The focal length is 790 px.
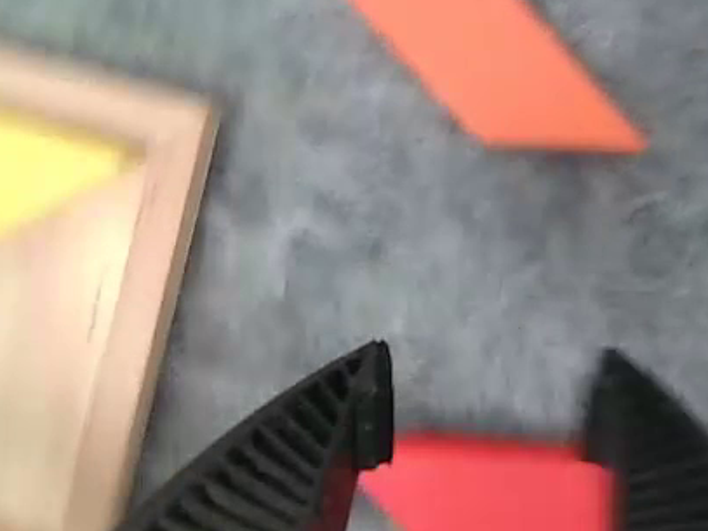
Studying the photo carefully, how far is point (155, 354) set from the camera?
0.18 meters

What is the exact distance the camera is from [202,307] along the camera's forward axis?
18.2 centimetres

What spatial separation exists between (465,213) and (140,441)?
9.0cm

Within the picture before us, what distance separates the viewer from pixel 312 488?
95 millimetres

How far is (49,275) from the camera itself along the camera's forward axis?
0.602 feet

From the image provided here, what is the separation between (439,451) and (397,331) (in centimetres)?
2.8

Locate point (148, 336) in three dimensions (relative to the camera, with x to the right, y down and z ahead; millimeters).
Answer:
(-44, 15, 177)

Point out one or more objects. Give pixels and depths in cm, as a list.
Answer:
- red triangle (496,524): 17.5 cm

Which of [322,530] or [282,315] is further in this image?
[282,315]

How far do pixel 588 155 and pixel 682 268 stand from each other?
1.29 inches

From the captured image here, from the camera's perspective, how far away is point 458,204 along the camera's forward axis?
0.17 metres

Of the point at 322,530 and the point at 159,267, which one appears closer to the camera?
the point at 322,530

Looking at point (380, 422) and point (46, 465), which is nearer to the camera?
point (380, 422)

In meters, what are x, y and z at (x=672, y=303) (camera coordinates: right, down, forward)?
(0.071, 0.009, 0.170)

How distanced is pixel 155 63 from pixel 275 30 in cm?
2.7

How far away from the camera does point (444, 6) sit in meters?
0.16

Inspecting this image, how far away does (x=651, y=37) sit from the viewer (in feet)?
0.54

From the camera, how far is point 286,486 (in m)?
0.10
